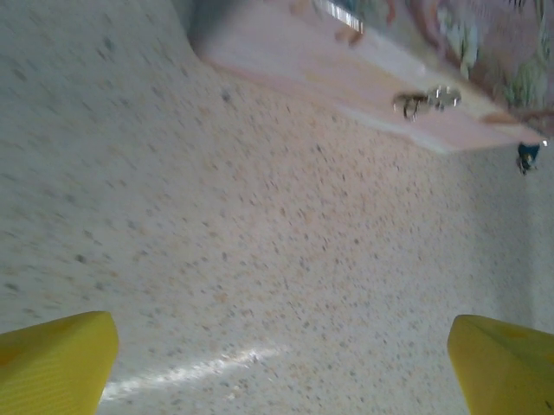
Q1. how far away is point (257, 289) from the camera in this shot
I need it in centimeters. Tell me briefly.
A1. In this image, the depth of point (257, 289) is roughly 20.7 cm.

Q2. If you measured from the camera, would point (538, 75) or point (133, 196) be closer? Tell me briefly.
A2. Of the two, point (538, 75) and point (133, 196), the one nearest the camera is point (133, 196).

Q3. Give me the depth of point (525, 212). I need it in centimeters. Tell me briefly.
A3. In this image, the depth of point (525, 212) is roughly 38.8 cm.

